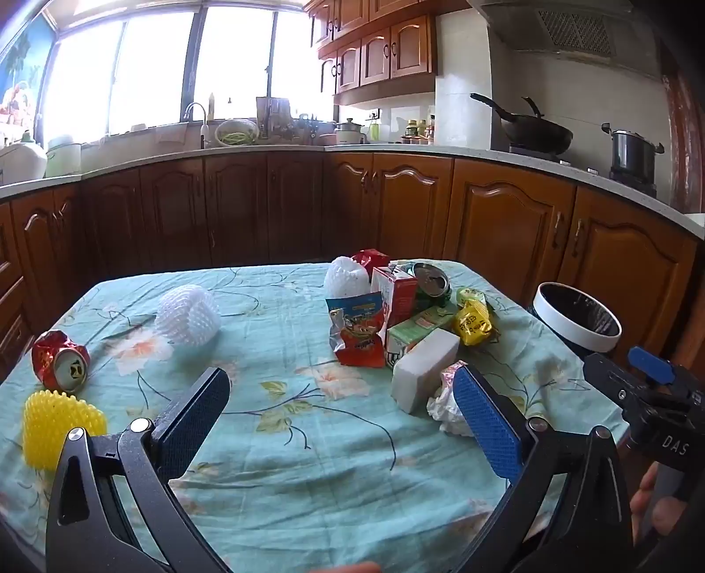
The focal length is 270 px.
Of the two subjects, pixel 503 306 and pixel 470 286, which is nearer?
pixel 503 306

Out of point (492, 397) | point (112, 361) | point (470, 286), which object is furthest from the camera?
point (470, 286)

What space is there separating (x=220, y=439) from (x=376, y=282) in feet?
0.753

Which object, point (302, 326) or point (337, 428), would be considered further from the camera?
point (302, 326)

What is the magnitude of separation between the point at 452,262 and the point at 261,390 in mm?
491

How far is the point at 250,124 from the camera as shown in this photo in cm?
153.0

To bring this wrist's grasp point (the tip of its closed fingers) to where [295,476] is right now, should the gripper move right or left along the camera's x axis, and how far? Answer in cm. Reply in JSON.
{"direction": "left", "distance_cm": 3.0}

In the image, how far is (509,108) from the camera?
88.3 cm

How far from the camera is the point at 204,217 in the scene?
126.9 cm

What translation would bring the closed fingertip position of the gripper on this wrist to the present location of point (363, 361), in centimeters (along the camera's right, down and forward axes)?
(2.6, 4.1, 15.0)

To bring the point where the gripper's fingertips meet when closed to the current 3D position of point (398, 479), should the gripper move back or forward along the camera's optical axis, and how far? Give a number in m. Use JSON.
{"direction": "forward", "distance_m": 0.027}

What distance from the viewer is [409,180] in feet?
3.362

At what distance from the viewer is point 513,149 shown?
76.9cm

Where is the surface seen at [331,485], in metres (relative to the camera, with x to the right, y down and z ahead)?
(-0.005, 0.137, 0.154)

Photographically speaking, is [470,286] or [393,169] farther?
[393,169]

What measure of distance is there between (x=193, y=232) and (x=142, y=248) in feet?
0.988

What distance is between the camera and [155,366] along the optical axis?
24.4 centimetres

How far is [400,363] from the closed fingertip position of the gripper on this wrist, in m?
0.102

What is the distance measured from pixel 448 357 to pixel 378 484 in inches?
4.96

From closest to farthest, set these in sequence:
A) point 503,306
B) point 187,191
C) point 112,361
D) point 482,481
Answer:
point 482,481 < point 112,361 < point 503,306 < point 187,191

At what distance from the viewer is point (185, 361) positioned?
260mm

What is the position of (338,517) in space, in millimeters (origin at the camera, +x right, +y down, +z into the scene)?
(-1, 149, 132)

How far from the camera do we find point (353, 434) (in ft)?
0.646

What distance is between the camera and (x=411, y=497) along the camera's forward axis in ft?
0.470

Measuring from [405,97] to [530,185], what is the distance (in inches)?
52.30

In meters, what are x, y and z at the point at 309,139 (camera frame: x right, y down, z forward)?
(-0.212, -1.075, 1.735)

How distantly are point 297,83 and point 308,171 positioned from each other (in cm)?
105.6
